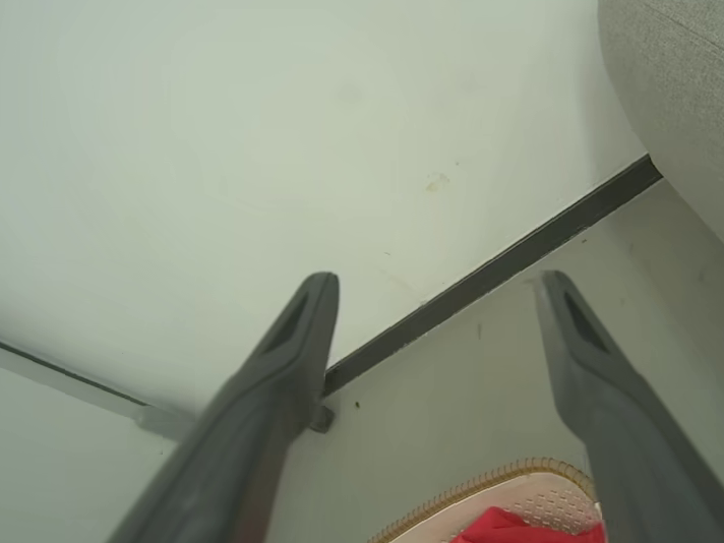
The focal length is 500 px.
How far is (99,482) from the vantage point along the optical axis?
2.681ft

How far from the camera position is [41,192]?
2.196 feet

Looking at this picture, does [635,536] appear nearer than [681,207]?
Yes

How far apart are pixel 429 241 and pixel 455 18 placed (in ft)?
0.952

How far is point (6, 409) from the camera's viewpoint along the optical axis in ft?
2.610

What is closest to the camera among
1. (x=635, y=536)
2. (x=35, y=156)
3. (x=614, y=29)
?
(x=635, y=536)

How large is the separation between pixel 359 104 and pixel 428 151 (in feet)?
0.320

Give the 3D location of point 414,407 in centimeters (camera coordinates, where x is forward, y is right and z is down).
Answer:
(75.8, 8.1, 20.4)

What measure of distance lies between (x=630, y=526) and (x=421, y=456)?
677mm

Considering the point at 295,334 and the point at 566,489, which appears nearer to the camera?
the point at 295,334

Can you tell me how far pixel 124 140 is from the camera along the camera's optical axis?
0.618 meters

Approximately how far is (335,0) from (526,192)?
31.8 cm

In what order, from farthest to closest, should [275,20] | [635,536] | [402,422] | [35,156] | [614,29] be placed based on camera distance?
[402,422], [35,156], [275,20], [614,29], [635,536]

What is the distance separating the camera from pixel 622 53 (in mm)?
374

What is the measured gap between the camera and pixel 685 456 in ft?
0.204

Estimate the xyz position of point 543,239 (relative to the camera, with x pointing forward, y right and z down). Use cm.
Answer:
(68.1, 25.7, -4.6)

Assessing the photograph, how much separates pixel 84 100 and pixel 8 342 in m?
0.453

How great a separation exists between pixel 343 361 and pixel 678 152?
63.4 centimetres

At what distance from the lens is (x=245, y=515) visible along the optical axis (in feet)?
0.242

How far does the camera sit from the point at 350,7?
1.655 feet

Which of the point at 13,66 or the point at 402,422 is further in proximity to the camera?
the point at 402,422

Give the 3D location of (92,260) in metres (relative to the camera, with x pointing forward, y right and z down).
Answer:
(0.740, -0.350, -0.014)

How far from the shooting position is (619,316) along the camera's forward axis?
0.561 meters
